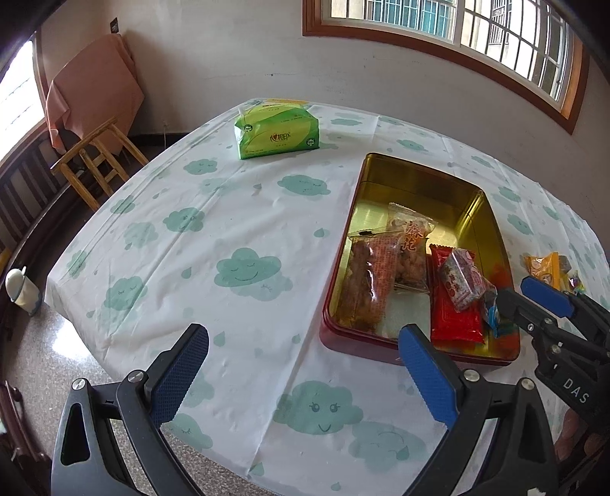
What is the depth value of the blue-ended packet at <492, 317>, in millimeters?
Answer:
159 mm.
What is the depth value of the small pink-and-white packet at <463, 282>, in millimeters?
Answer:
172 mm.
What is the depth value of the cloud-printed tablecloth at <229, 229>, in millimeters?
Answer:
261 mm.
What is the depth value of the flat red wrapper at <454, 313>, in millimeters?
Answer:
182 mm.
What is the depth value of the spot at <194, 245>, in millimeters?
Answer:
248 mm.
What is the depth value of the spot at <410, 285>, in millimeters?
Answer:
187 mm.
